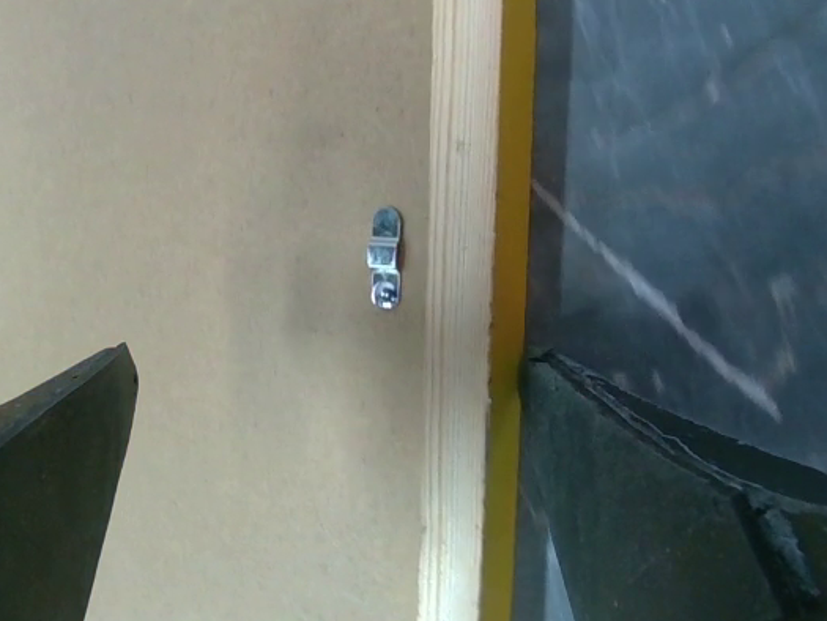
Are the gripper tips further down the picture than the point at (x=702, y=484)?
No
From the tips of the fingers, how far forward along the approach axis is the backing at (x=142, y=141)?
3.5 inches
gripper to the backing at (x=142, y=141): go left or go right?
Left
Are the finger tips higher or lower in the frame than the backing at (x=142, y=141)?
Lower
